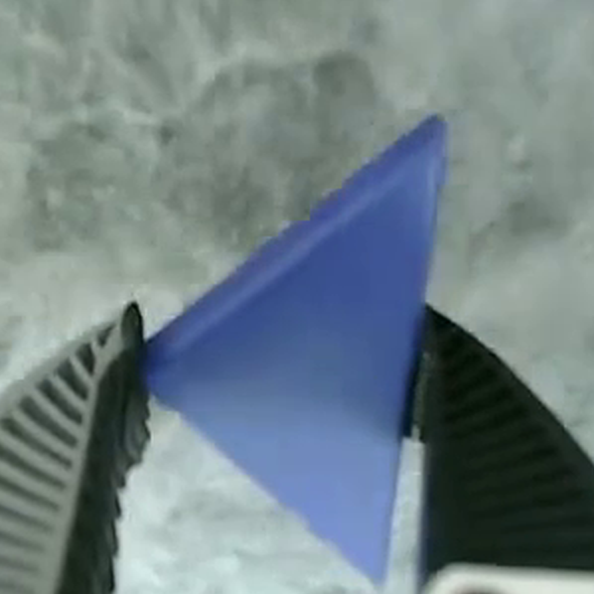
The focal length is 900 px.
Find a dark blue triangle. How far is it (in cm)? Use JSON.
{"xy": [308, 348], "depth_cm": 11.6}
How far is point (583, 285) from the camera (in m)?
0.147
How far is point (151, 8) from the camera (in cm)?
12.3
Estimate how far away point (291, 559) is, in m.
0.174
